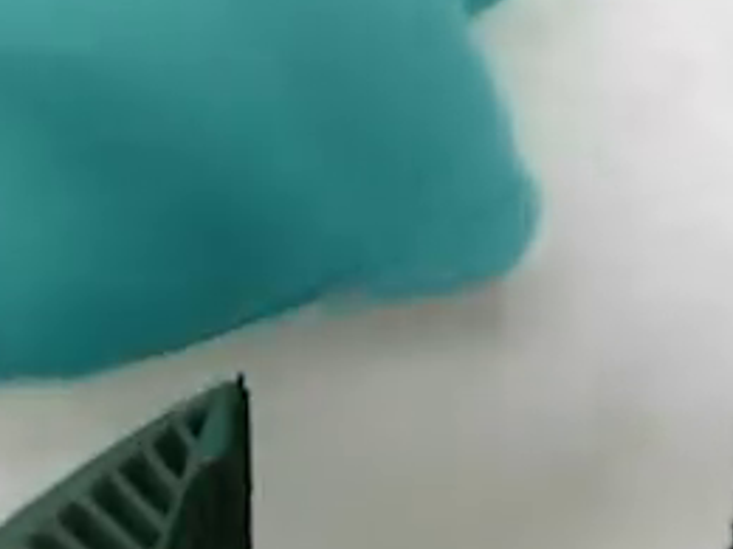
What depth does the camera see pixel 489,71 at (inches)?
5.2
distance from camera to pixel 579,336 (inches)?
6.1
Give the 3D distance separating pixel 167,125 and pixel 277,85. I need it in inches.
0.5
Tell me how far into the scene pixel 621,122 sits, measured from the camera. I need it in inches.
5.4
